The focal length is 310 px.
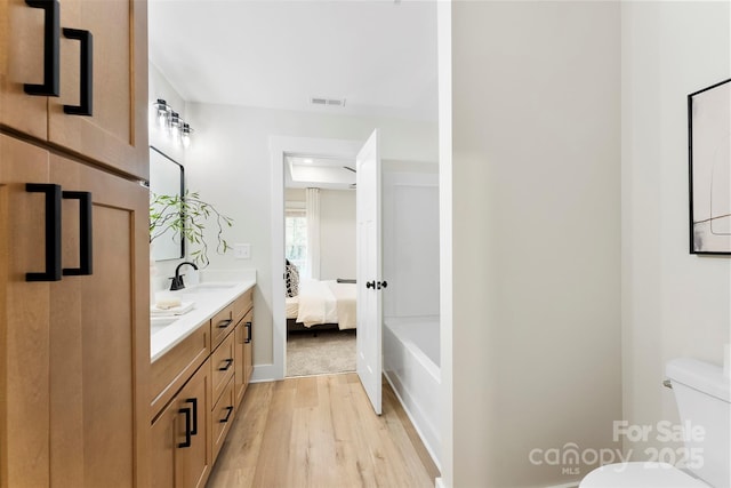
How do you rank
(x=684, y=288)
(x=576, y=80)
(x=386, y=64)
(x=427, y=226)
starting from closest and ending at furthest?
(x=684, y=288)
(x=576, y=80)
(x=386, y=64)
(x=427, y=226)

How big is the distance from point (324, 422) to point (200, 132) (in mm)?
2578

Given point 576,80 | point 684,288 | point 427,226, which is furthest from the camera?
point 427,226

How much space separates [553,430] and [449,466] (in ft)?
1.67

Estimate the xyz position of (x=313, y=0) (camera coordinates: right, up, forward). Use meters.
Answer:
(-0.27, 1.27, 1.63)

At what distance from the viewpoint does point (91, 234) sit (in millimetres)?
567

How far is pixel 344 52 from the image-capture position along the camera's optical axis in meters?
2.05

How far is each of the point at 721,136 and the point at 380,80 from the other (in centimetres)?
196

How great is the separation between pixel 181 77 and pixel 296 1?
1.26m

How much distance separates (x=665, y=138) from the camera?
1.27 m

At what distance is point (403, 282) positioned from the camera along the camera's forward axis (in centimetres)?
302

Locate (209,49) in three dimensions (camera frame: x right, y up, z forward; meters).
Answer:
(-1.02, 1.27, 2.04)

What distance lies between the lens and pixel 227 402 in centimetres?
186

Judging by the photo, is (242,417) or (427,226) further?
(427,226)

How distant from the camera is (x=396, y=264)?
3012mm

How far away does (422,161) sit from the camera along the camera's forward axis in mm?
3102

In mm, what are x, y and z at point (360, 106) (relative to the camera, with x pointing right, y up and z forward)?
(-47, 1255, 2861)

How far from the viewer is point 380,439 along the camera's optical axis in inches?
77.0

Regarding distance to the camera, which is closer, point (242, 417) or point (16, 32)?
point (16, 32)

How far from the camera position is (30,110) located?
48 cm

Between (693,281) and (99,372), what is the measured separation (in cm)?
187

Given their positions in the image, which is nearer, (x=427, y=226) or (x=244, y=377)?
(x=244, y=377)

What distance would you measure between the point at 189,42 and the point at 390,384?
2.96 meters
